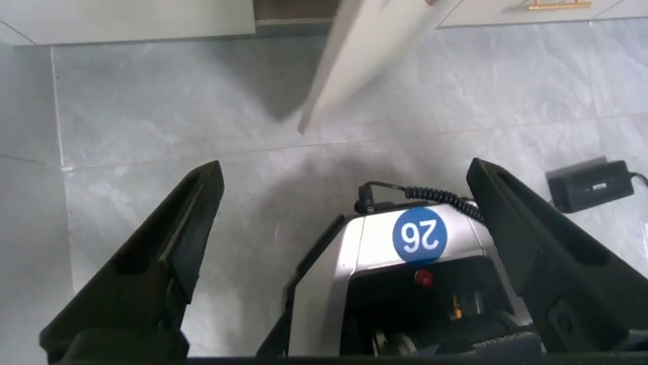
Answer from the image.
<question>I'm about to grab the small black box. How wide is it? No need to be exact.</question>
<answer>0.10 m</answer>
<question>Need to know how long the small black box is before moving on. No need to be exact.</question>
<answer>0.21 m</answer>
